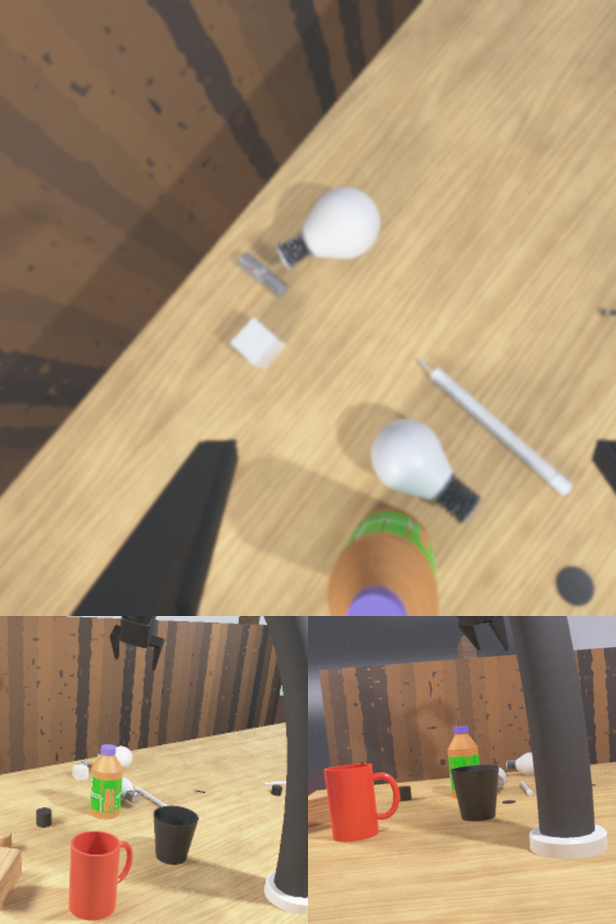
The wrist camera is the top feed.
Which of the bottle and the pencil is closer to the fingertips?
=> bottle
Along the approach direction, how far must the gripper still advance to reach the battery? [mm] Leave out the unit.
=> 316
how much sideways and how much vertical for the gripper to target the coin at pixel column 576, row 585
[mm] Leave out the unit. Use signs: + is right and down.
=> 153, 252
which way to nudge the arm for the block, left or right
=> left
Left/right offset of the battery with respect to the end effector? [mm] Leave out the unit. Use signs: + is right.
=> -80
